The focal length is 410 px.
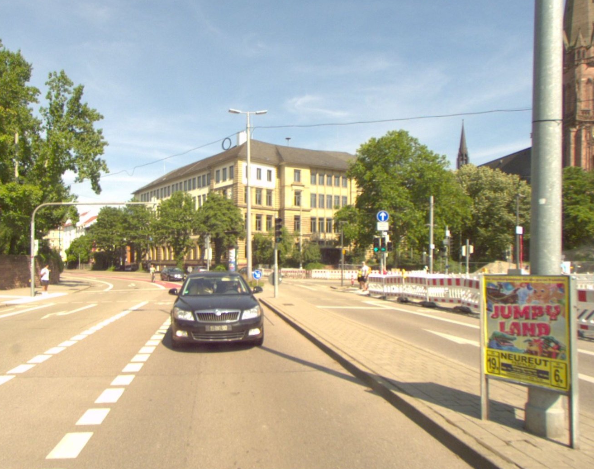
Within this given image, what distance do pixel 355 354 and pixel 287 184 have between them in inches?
2673

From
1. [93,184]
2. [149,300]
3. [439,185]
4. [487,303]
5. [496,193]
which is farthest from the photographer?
[496,193]

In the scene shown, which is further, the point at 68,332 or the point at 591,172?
the point at 591,172

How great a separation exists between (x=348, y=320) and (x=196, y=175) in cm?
7078

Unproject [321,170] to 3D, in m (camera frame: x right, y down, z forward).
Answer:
(3.52, -11.57, 79.35)

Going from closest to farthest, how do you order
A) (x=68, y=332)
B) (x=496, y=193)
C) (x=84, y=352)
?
(x=84, y=352)
(x=68, y=332)
(x=496, y=193)

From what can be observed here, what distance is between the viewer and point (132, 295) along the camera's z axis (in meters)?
22.6

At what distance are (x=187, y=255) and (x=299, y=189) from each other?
76.7 ft

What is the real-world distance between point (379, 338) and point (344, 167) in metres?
73.9

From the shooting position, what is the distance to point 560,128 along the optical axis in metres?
3.58

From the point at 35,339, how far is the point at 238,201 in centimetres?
6032

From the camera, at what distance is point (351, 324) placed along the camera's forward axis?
38.1 ft

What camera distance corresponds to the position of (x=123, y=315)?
1322 centimetres

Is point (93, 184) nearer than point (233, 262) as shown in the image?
Yes

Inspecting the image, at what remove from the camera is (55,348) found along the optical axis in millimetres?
7778

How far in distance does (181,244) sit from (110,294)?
1918 inches

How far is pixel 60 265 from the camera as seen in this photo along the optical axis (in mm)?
34119

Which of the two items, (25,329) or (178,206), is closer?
(25,329)

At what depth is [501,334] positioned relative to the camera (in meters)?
3.72

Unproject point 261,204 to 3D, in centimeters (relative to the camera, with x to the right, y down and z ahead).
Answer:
(-683, -521, 7235)

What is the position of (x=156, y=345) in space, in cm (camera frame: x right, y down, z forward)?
(-303, 237, 825)

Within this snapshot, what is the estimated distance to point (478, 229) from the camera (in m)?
66.2

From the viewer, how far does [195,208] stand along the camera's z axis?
7219 centimetres
